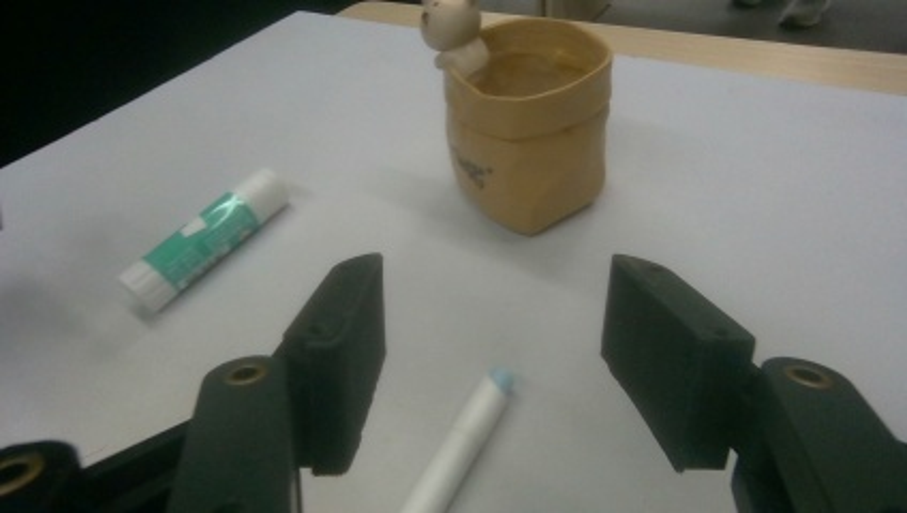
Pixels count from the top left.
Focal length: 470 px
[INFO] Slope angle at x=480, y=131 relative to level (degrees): 87°
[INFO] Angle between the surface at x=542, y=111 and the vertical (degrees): 2°
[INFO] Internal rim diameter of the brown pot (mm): 65 millimetres
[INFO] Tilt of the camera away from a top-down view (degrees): 43°
